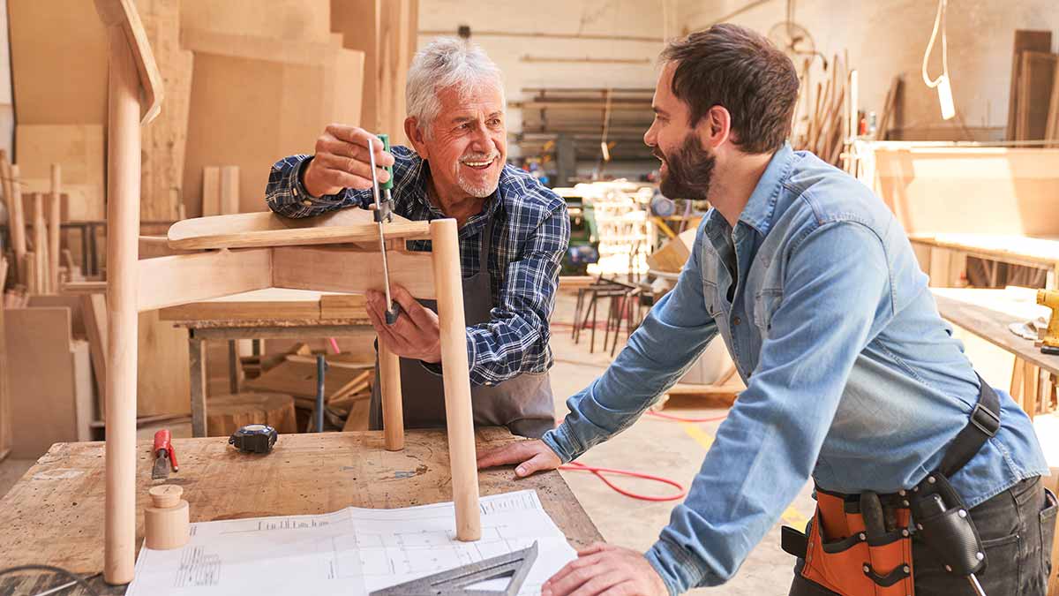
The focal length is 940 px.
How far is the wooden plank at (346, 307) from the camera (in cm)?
361.5
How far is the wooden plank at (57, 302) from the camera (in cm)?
535.2
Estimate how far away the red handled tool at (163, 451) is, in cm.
192.9
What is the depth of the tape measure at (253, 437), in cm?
202.1
